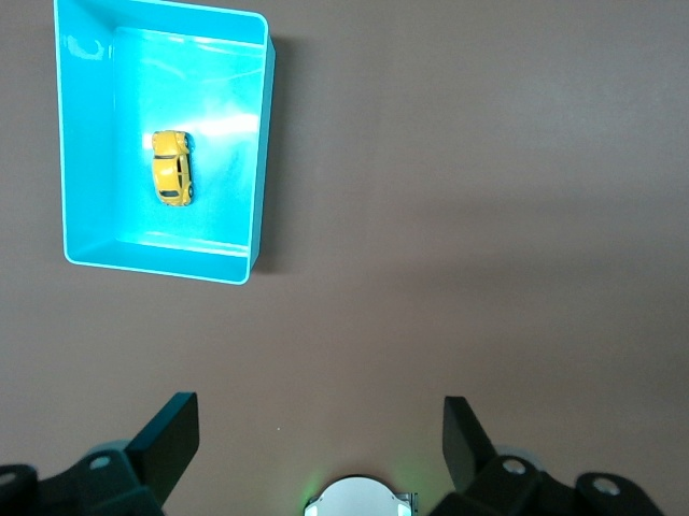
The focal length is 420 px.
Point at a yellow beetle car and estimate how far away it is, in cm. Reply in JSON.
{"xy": [170, 144], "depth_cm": 57.0}
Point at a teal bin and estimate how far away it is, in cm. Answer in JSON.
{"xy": [146, 67], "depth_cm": 57.9}
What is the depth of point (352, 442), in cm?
71.1
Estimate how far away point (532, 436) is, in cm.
70.6
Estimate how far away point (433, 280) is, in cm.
64.4
